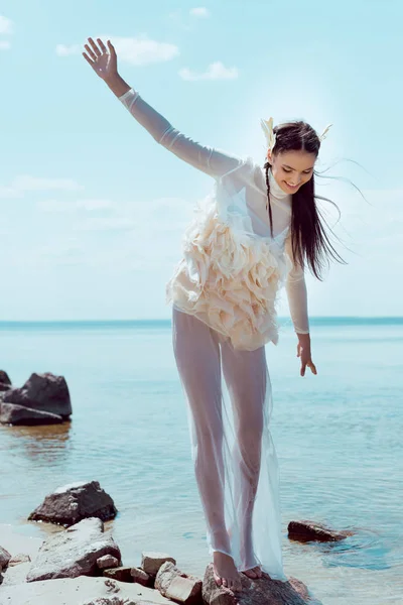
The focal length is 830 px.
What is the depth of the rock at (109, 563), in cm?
429.3
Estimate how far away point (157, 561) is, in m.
4.26
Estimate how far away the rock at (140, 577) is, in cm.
419.9
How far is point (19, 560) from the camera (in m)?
4.83
